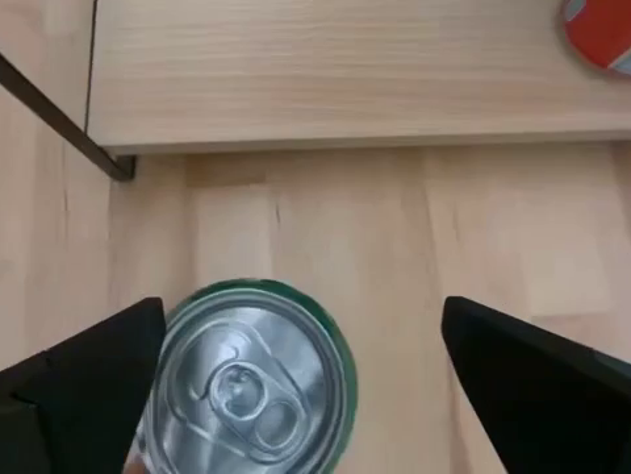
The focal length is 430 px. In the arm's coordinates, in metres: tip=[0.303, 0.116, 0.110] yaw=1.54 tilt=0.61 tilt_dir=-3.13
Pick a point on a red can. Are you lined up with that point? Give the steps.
Red can: pixel (629, 34)
Where the gripper would land if lowered vertically: (308, 314)
Offset right in the image ≈ 0.148 m
Offset up in the image ≈ 0.127 m
Image right, in the arm's axes = (cos(yaw), sin(yaw)) = (cos(1.54), sin(1.54)) = (0.031, 1.000)
Image up, in the arm's axes = (-sin(yaw), cos(yaw)) = (-1.000, 0.031)
Move = offset right × image right + offset up × image up = 0.148 × (0.031, 1.000) + 0.127 × (-1.000, 0.031) = (-0.122, 0.152) m
Target = tip + move = (0.303, 0.116) + (-0.122, 0.152) = (0.181, 0.268) m
Distance to move = √((-0.122)² + 0.152²) = 0.195 m
Lined up (within 0.02 m)? 0.195 ≥ 0.02, so no
